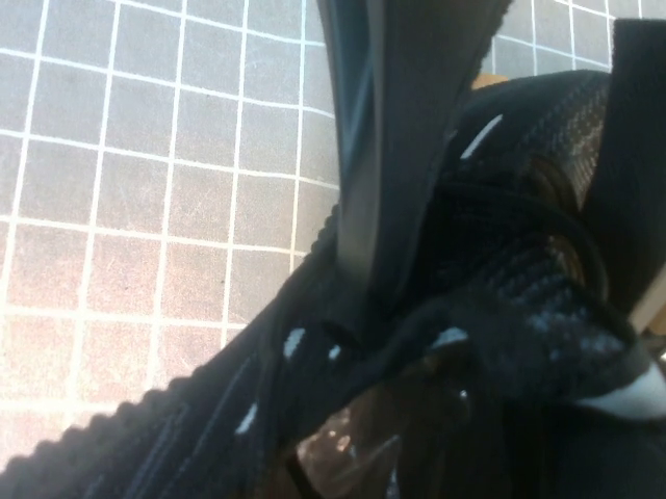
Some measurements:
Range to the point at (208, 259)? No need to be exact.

The point at (208, 259) sits about 0.37 m away.

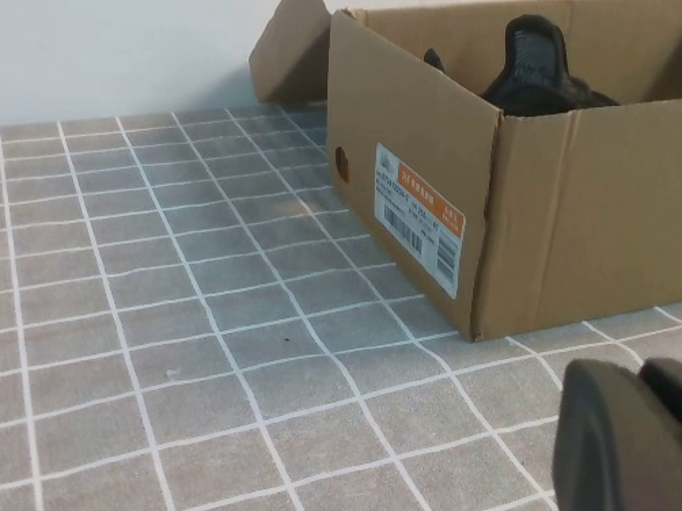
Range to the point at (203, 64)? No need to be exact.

The point at (203, 64) sits about 0.72 m away.

